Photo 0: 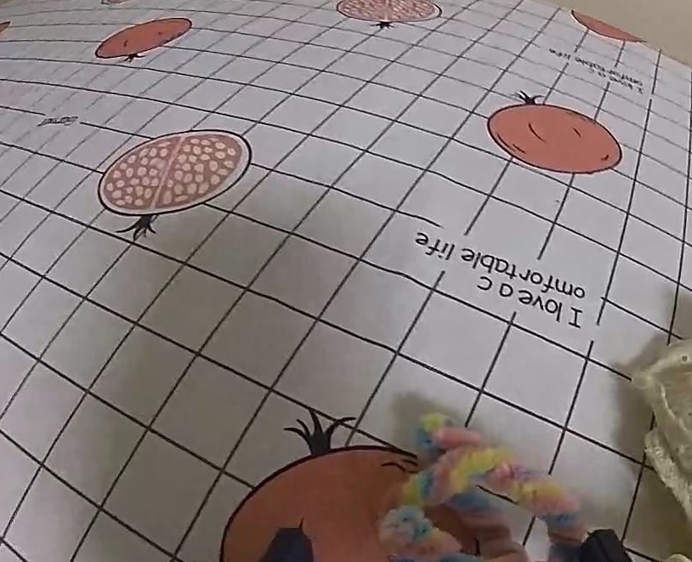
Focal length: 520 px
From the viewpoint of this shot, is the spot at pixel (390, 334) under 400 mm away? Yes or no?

yes

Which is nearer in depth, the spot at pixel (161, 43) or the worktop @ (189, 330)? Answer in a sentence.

Of the two, the spot at pixel (161, 43) and the worktop @ (189, 330), the one nearest the camera is the worktop @ (189, 330).

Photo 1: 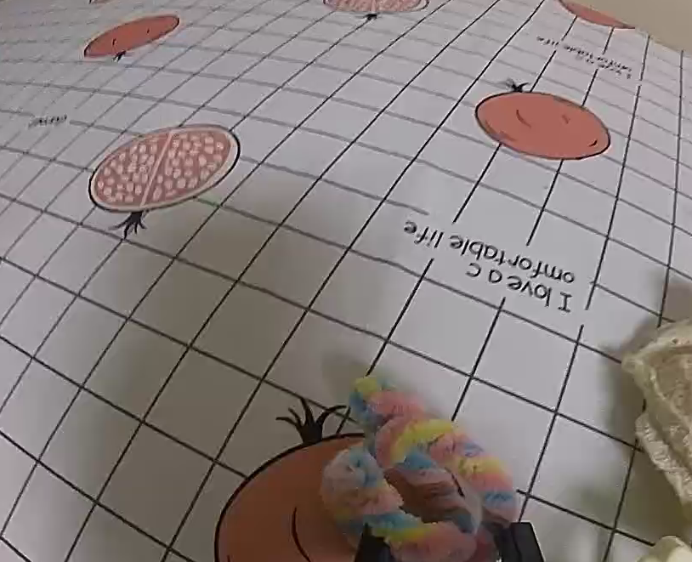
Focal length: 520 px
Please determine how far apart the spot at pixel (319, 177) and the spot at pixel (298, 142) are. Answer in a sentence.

The Euclidean distance from the spot at pixel (319, 177) to the spot at pixel (298, 142) measures 27 mm.

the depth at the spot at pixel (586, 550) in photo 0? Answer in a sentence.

From where the picture was taken, the spot at pixel (586, 550) in photo 0 is about 90 mm away.

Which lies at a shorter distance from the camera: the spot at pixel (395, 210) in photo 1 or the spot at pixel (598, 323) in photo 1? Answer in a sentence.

Depth-wise, of the spot at pixel (395, 210) in photo 1 and the spot at pixel (598, 323) in photo 1, the nearer is the spot at pixel (598, 323) in photo 1.

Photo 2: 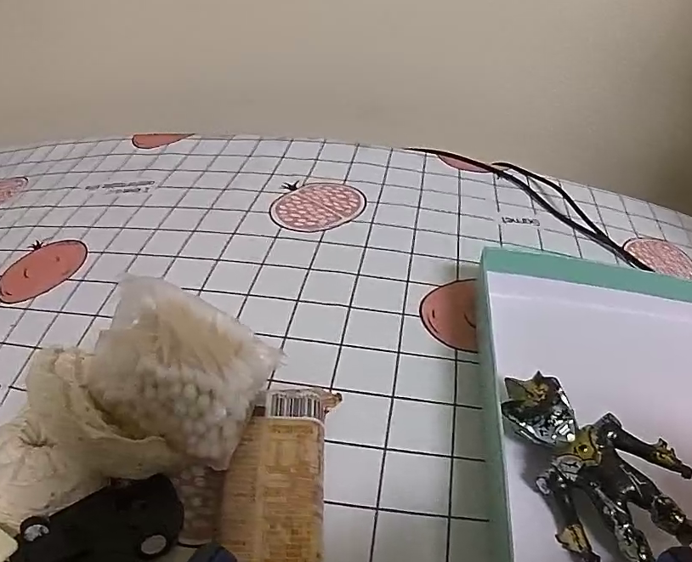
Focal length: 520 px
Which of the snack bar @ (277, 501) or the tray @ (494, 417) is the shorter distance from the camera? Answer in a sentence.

Looking at the snack bar @ (277, 501) and the tray @ (494, 417), the camera sits closer to the snack bar.

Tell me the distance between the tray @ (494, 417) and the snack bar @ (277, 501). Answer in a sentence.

The vector from the tray @ (494, 417) to the snack bar @ (277, 501) has a length of 91 mm.

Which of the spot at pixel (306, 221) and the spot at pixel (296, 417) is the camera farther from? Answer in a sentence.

As for the spot at pixel (306, 221) and the spot at pixel (296, 417), the farther away is the spot at pixel (306, 221).

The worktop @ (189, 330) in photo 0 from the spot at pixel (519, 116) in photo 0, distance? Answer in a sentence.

In the real scene, the worktop @ (189, 330) in photo 0 and the spot at pixel (519, 116) in photo 0 are separated by 190 mm, point to point.

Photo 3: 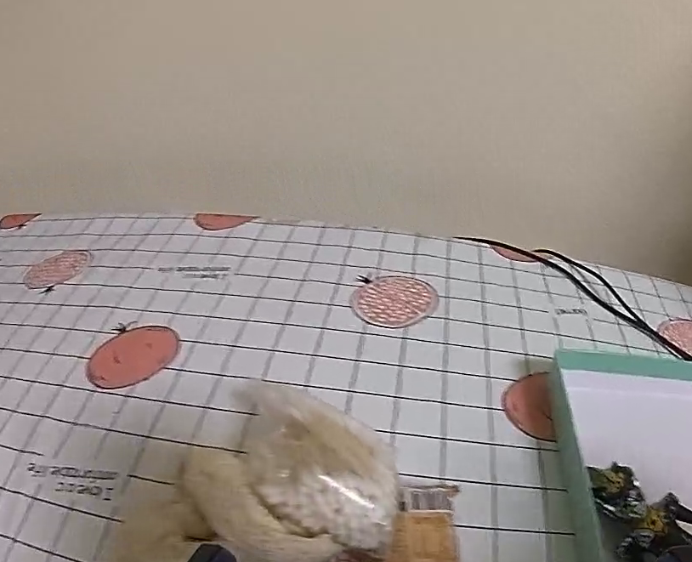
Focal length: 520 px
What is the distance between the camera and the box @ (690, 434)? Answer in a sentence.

Looking through the camera, the box @ (690, 434) is about 280 mm away.

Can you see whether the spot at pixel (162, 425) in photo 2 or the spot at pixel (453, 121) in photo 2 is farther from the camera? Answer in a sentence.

Comparing the spot at pixel (162, 425) in photo 2 with the spot at pixel (453, 121) in photo 2, the object at greater depth is the spot at pixel (453, 121) in photo 2.

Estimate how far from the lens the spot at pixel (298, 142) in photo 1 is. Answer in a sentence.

Measured from the camera, the spot at pixel (298, 142) in photo 1 is 231 mm away.

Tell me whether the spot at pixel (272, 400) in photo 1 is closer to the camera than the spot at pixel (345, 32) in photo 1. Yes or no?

yes

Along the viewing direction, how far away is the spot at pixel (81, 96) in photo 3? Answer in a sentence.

The z-distance from the camera to the spot at pixel (81, 96) in photo 3 is 551 mm.

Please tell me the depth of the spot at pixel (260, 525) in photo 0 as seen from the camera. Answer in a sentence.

Along the camera's viewing axis, the spot at pixel (260, 525) in photo 0 is 131 mm out.

